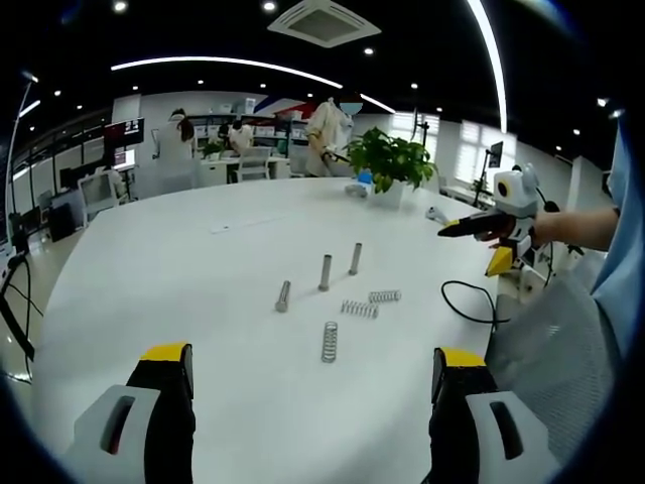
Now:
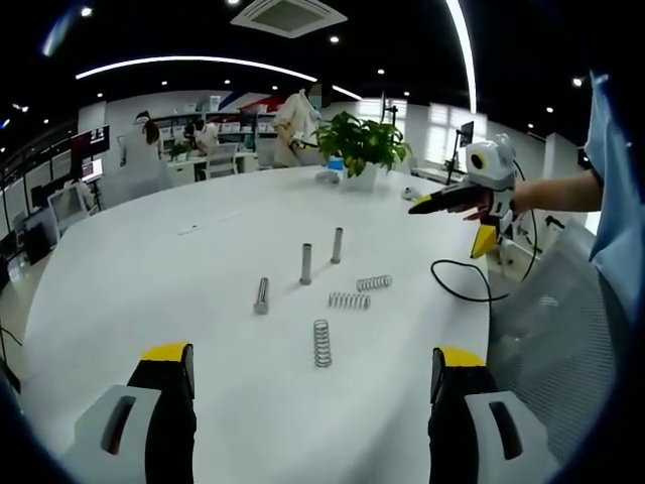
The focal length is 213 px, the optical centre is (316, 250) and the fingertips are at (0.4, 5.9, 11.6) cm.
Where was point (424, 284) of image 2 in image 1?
[432, 302]
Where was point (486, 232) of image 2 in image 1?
[501, 253]
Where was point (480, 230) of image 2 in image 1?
[496, 252]
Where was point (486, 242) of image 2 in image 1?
[500, 263]
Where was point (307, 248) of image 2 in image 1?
[328, 259]
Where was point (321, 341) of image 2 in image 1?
[330, 340]
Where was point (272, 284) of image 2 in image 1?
[294, 287]
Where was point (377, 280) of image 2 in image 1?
[388, 294]
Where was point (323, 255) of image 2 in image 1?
[341, 266]
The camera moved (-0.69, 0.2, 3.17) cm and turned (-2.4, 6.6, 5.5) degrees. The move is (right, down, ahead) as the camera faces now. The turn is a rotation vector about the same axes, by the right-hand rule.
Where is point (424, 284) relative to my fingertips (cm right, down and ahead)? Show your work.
In image 1: (432, 302)
Lens distortion: too large to triangulate
Depth ≈ 30.3 cm
Right of the camera ≈ 17.1 cm
Down from the camera ≈ 5.4 cm
From the fingertips = (right, down, depth) - fingertips = (17.1, 5.4, 30.3) - (0.4, 5.9, 11.6) = (16.7, -0.5, 18.7) cm
Between the fingers? no
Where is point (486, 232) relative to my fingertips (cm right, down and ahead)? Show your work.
In image 1: (501, 253)
Lens distortion: too large to triangulate
Depth ≈ 18.6 cm
Right of the camera ≈ 19.4 cm
Down from the camera ≈ -2.1 cm
From the fingertips = (right, down, depth) - fingertips = (19.4, -2.1, 18.6) - (0.4, 5.9, 11.6) = (19.0, -8.0, 7.0) cm
Between the fingers? no
